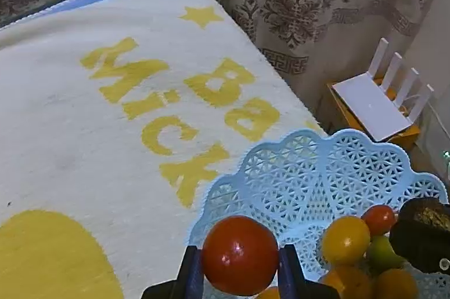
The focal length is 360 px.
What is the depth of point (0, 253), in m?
0.253
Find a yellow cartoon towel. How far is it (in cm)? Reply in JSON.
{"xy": [13, 194], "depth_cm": 28.1}
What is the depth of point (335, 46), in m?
0.922
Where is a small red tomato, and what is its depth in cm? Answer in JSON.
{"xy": [238, 249], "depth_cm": 11.3}
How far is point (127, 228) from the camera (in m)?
0.274
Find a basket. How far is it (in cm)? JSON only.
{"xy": [303, 181], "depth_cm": 28.2}
